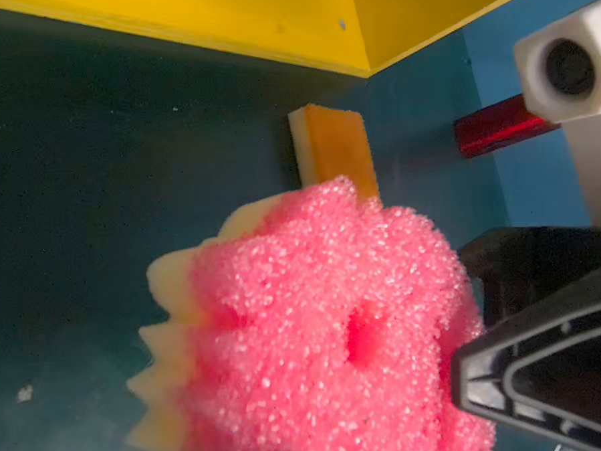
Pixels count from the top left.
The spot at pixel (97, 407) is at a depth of 19 centimeters.
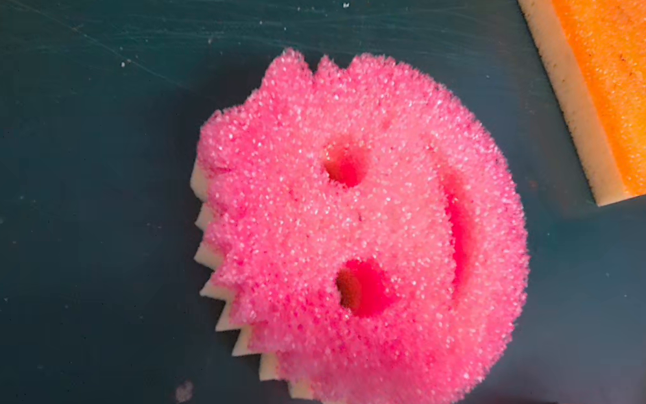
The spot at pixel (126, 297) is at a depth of 13 centimeters.
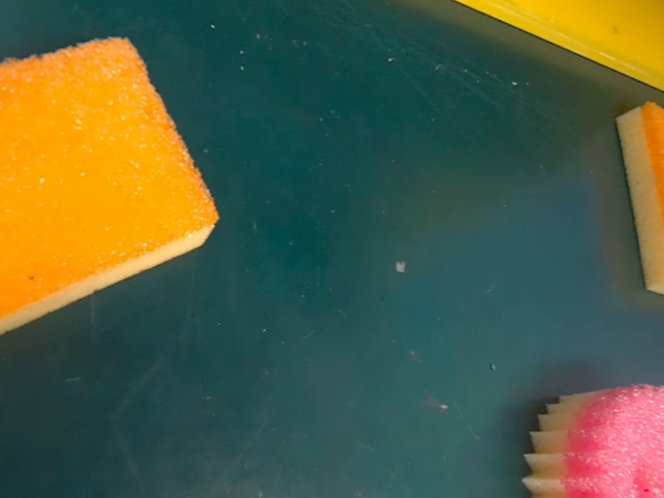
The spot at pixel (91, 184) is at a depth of 16 centimeters.
